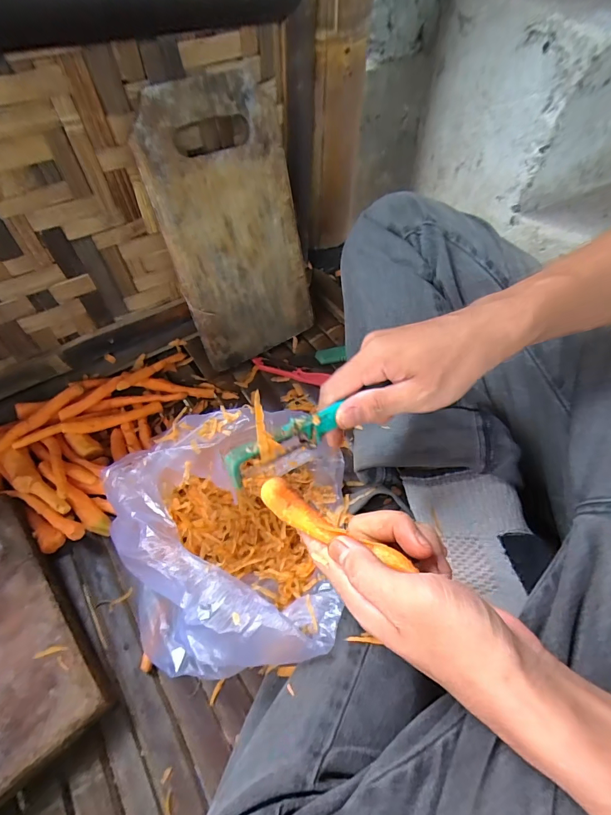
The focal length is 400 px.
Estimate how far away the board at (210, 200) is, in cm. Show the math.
Edges: (195, 75), (246, 361)
Physical size ≈ 32.6 cm
Size in pixels = √((246 - 195)² + (361 - 75)²) = 291 px
Distance from the camera = focal length · physical size / size in pixels = 400 · 32.6 / 291 = 44.8 cm
